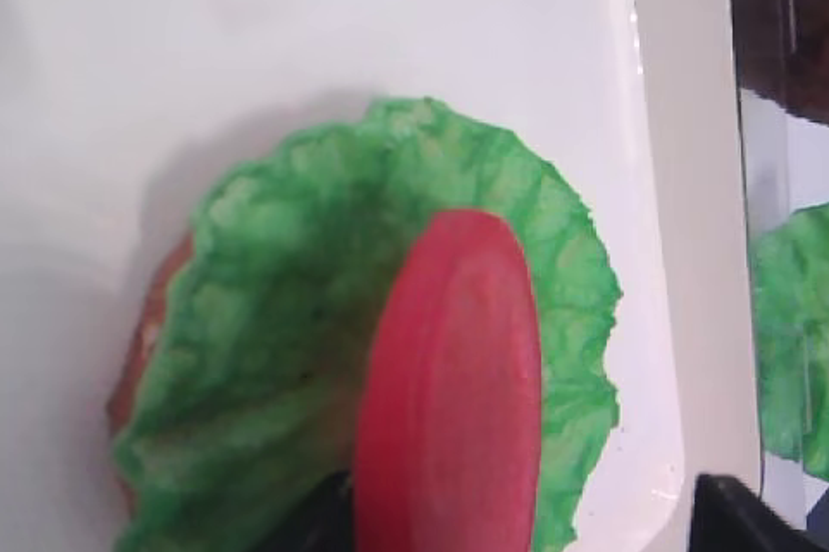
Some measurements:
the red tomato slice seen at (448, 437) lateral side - left
